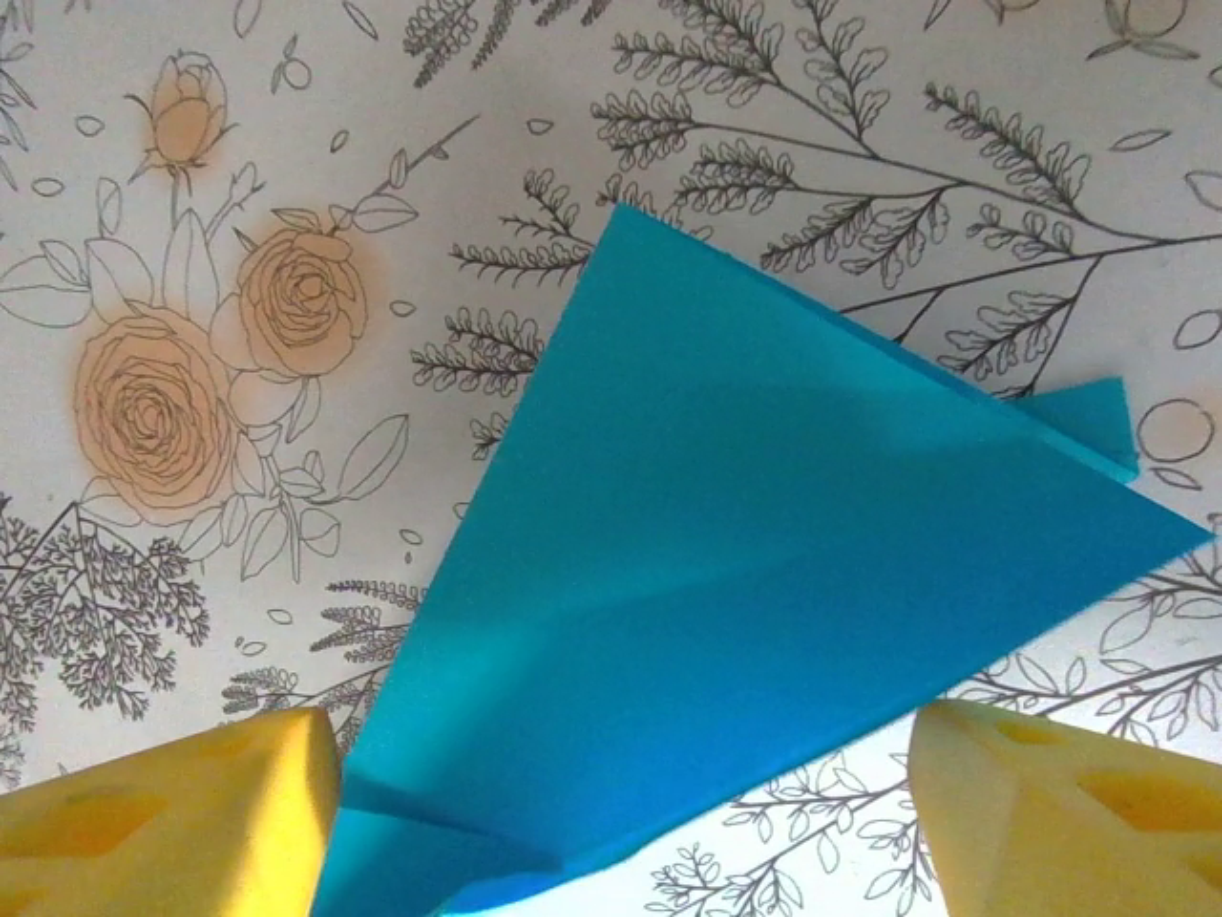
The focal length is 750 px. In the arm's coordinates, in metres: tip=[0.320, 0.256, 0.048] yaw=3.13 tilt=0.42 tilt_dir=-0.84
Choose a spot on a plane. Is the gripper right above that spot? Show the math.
Plane: pixel (764, 574)
Where the gripper would land: (660, 682)
Error right in the image ≈ 0.015 m
Error up in the image ≈ 0.018 m
Image right, in the arm's axes = (cos(yaw), sin(yaw)) = (cos(3.13), sin(3.13)) = (-1.000, 0.012)
Image up, in the arm's axes = (-sin(yaw), cos(yaw)) = (-0.012, -1.000)
Move = error right × image right + error up × image up = 0.015 × (-1.000, 0.012) + 0.018 × (-0.012, -1.000) = (-0.015, -0.018) m
New position = tip + move = (0.320, 0.256) + (-0.015, -0.018) = (0.305, 0.238) m
Length of the move = √((-0.015)² + (-0.018)²) = 0.023 m
Lined up (within 0.02 m)? 0.023 ≥ 0.02, so no
